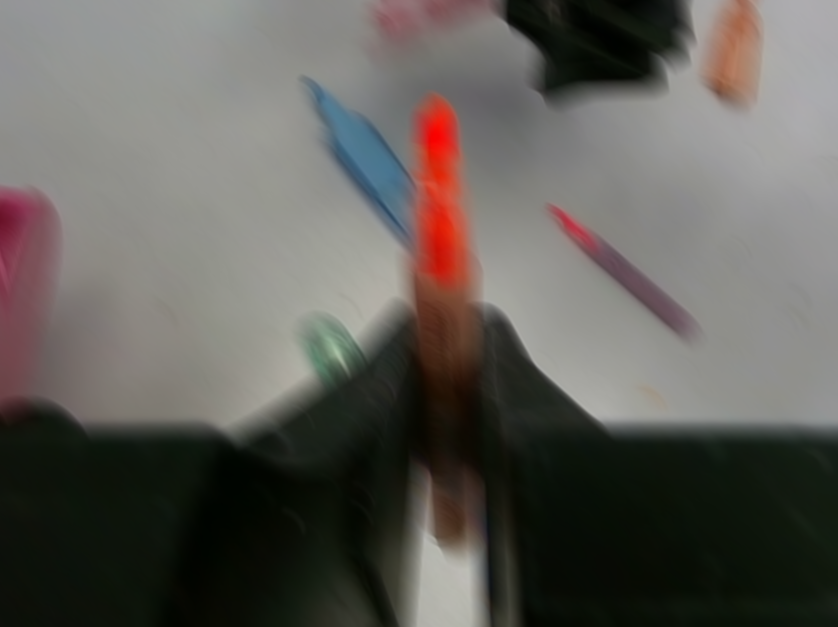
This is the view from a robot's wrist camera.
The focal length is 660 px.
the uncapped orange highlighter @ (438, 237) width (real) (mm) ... 10
